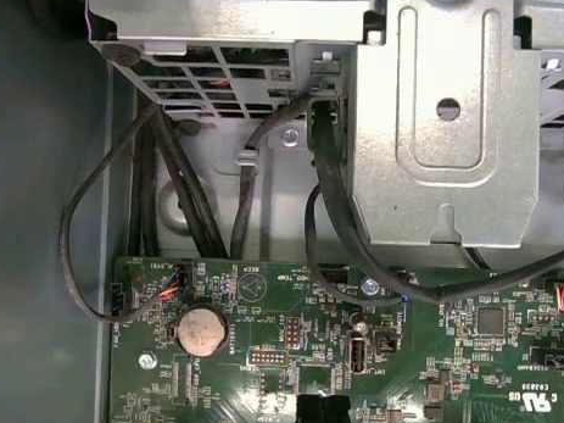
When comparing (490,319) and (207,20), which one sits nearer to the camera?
(207,20)

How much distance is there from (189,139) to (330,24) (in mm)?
115

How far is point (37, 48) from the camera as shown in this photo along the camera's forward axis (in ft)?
0.50

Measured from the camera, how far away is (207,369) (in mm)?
205

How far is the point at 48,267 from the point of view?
0.530ft

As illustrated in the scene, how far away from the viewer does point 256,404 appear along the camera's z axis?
20.3 centimetres

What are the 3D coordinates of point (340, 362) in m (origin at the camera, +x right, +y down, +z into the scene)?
(0.025, 0.064, 0.203)

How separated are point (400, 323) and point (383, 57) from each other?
0.388 ft

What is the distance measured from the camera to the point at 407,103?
126 millimetres

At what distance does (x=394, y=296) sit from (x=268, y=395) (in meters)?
0.07

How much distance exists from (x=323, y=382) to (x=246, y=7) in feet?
0.48

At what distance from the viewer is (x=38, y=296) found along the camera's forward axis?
15.6 centimetres

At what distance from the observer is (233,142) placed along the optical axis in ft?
0.75

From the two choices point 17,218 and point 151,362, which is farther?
point 151,362

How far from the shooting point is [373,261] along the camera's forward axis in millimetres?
148

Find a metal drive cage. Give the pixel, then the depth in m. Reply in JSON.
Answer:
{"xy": [445, 115], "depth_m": 0.127}

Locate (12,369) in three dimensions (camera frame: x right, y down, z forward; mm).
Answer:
(-79, 47, 141)

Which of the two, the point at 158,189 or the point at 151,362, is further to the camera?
the point at 158,189
